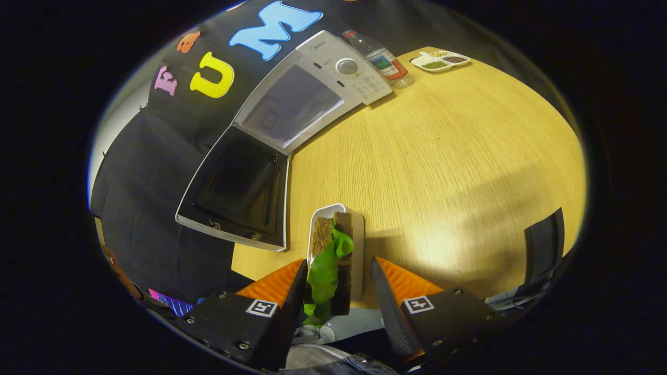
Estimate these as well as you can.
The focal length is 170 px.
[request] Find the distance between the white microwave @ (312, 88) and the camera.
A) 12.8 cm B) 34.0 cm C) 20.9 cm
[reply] B
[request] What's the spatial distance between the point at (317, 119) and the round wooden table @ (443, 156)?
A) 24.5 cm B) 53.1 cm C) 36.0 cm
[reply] C
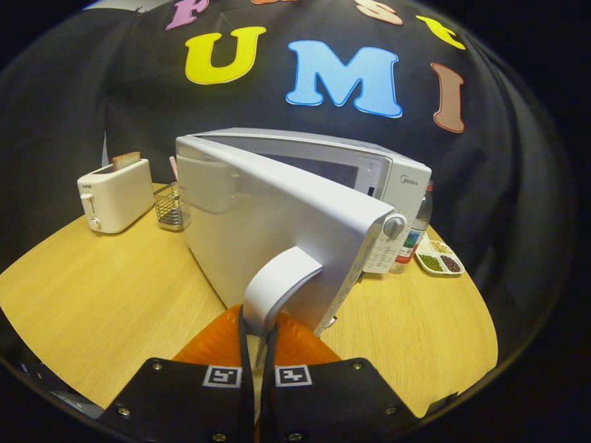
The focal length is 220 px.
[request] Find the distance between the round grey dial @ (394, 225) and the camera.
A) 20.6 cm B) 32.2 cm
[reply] B
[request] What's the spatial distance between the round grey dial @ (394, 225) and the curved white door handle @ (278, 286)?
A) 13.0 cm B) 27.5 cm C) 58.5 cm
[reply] B
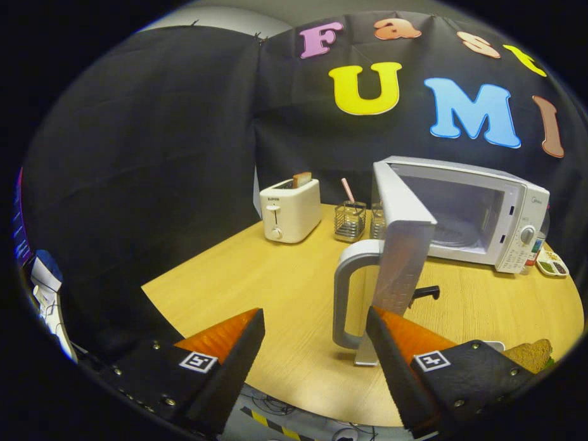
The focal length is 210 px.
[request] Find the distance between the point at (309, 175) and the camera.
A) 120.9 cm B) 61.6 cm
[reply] B
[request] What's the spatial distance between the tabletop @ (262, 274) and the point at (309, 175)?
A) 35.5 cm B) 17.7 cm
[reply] A
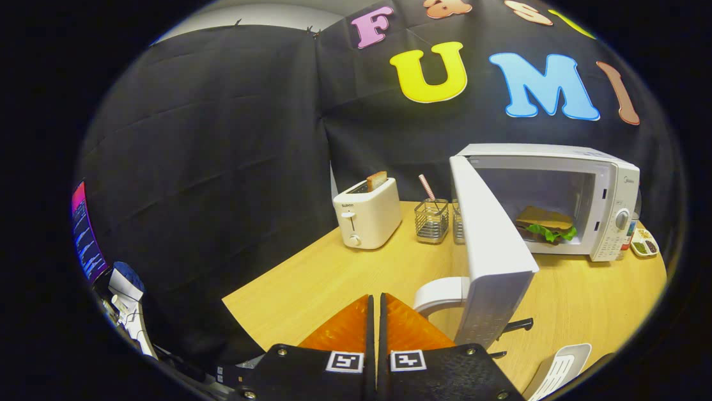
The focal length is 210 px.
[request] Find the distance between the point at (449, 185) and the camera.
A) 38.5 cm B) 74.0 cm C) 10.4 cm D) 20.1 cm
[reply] B
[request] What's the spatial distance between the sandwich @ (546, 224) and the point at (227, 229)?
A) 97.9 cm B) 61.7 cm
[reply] A
